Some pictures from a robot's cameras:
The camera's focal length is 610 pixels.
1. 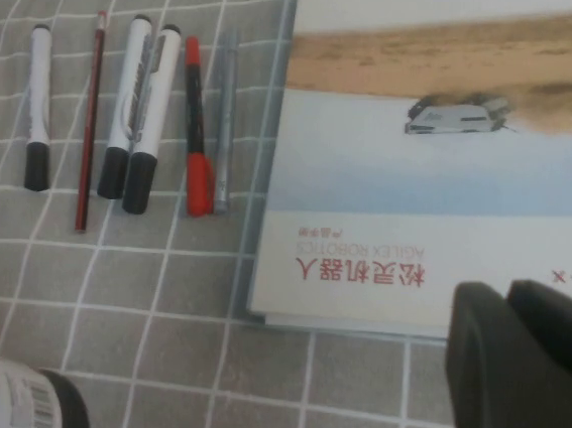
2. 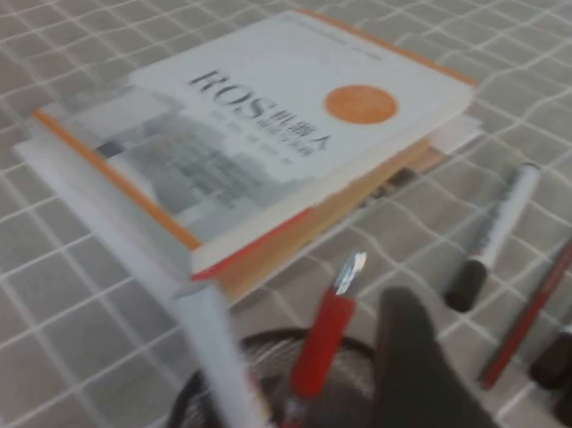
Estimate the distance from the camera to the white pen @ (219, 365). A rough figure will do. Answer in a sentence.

Its depth is about 20 cm.

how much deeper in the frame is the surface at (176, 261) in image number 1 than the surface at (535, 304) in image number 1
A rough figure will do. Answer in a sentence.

The surface at (176, 261) in image number 1 sits 26 cm further back.

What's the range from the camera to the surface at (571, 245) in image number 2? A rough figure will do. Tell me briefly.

About 40 cm.

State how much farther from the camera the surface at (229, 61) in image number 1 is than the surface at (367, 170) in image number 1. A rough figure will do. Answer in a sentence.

It's 8 cm farther away.

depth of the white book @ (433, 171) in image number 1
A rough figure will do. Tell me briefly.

Approximately 32 cm.

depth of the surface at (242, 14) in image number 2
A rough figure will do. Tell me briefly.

About 64 cm from the camera.

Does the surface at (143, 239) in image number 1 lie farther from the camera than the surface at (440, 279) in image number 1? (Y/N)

Y

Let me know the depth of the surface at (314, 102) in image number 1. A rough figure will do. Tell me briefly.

36 cm, roughly.

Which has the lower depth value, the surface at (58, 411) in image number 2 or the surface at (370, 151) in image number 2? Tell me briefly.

the surface at (58, 411) in image number 2

